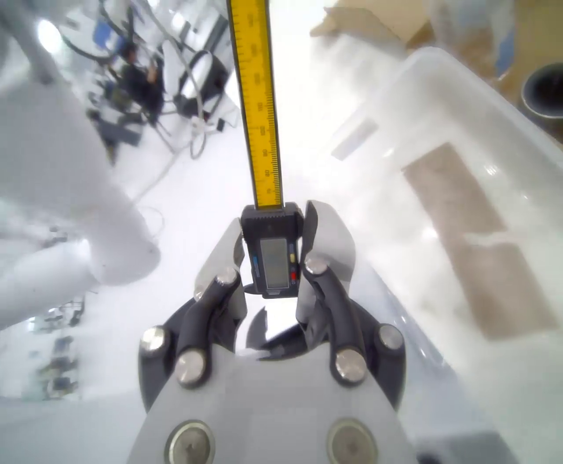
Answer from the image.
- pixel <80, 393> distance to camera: 61.9 inches
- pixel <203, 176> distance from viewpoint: 66.9 inches
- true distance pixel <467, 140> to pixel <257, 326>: 39.1 inches
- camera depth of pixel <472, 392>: 7.8 inches
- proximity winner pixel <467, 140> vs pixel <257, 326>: Pixel <467, 140>
